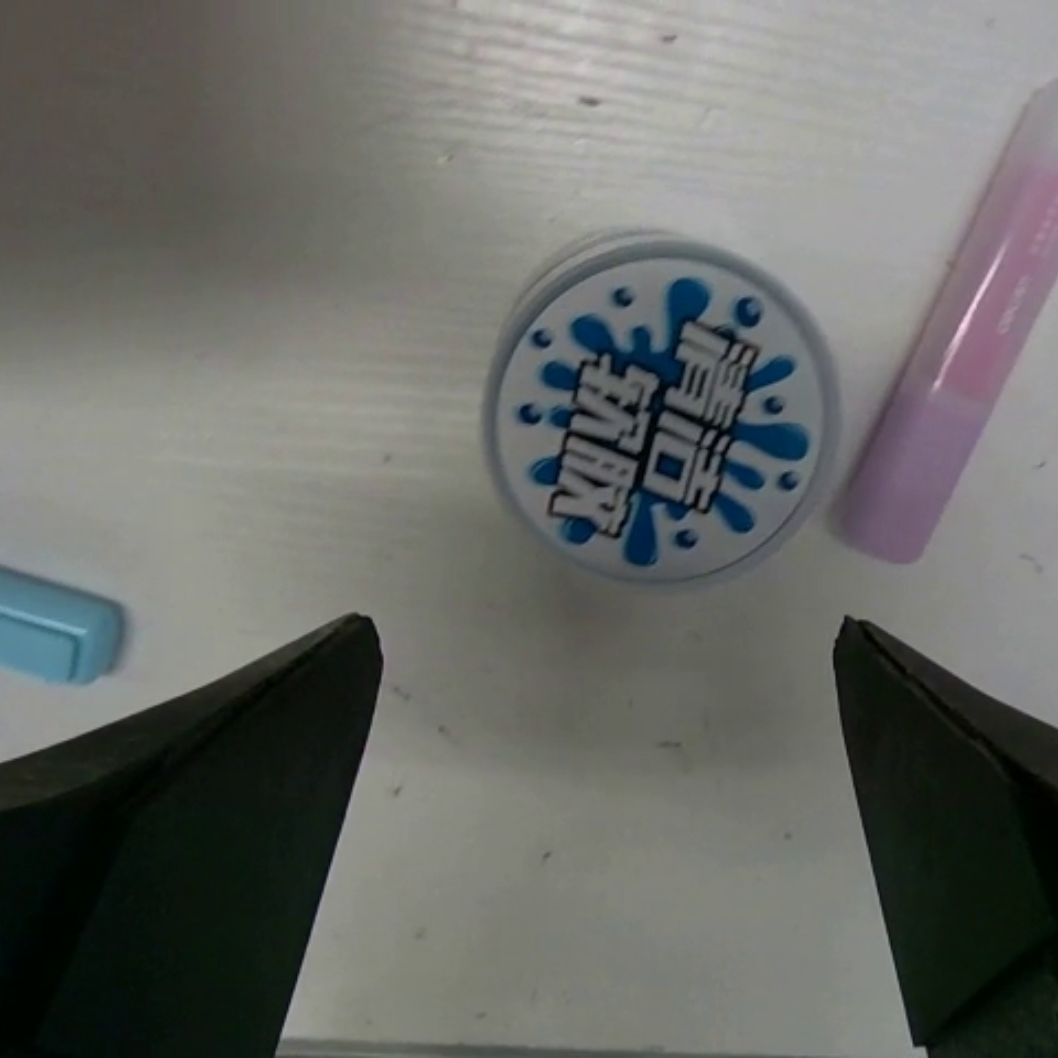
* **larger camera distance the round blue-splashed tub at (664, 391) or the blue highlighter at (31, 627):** the blue highlighter
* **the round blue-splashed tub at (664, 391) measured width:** 62 mm
